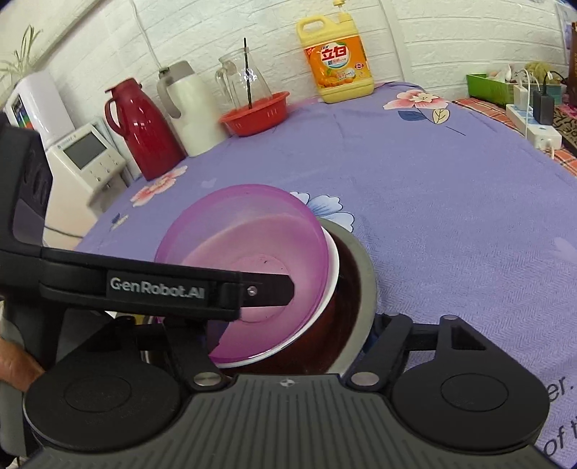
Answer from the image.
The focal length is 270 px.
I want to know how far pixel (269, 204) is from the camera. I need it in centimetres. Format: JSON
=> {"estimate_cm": 14.1}
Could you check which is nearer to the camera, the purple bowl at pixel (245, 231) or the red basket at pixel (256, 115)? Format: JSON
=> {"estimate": "purple bowl"}
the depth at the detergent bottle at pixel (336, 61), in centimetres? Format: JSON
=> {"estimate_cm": 53.0}
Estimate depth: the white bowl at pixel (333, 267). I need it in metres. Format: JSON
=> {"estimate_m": 0.118}
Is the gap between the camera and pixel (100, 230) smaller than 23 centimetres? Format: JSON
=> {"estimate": false}
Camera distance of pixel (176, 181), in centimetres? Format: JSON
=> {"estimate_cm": 52.1}
